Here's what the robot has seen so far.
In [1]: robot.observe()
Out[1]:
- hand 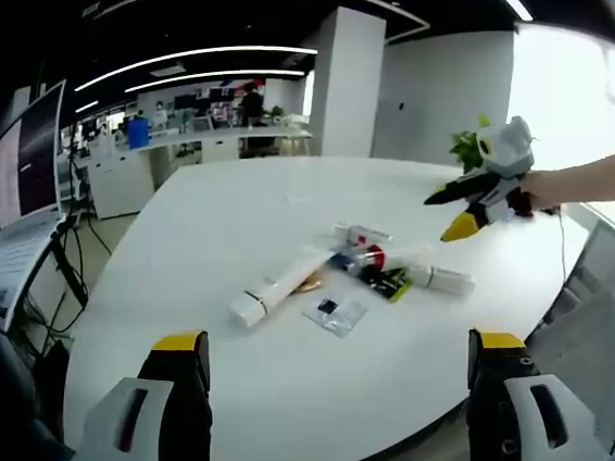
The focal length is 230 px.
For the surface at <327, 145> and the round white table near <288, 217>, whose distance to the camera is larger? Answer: the surface at <327, 145>
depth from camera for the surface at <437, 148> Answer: 93.5 inches
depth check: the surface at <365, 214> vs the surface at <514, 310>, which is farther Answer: the surface at <365, 214>
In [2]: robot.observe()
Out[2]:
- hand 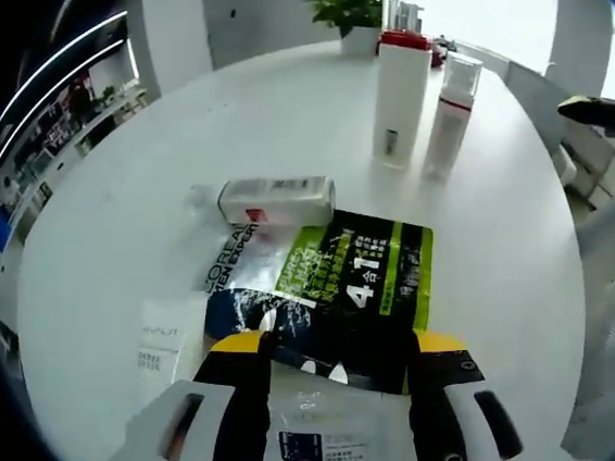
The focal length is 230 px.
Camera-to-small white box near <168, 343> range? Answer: 4.0 inches
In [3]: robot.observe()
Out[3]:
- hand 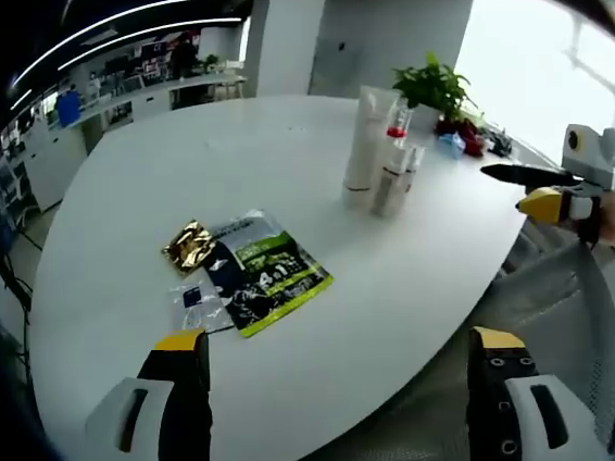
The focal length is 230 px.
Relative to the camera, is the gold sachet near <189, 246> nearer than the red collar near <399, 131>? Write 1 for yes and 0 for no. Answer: 1
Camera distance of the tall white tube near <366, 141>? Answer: 11.2 inches
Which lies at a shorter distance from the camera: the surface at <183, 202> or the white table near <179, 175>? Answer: the surface at <183, 202>
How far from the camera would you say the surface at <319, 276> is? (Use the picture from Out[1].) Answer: 14.0 inches
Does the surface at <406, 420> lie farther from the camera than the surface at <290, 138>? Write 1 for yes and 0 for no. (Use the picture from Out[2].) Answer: 0
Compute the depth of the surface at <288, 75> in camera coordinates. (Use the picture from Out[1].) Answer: 193.2 inches
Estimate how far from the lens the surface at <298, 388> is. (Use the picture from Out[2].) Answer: 4.1 inches
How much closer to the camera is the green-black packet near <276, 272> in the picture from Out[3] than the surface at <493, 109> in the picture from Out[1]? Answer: 49.9 inches
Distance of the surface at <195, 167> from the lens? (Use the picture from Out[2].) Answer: 9.9 inches
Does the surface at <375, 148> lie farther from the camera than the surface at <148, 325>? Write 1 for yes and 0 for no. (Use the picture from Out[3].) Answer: 1
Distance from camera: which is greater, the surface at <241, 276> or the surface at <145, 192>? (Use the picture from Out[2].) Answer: the surface at <145, 192>
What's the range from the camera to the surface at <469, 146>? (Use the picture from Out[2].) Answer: 9.4 inches
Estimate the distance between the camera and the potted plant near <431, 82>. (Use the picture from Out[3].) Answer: 28.5 inches
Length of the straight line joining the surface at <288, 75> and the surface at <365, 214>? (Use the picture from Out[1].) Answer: 231.8 inches
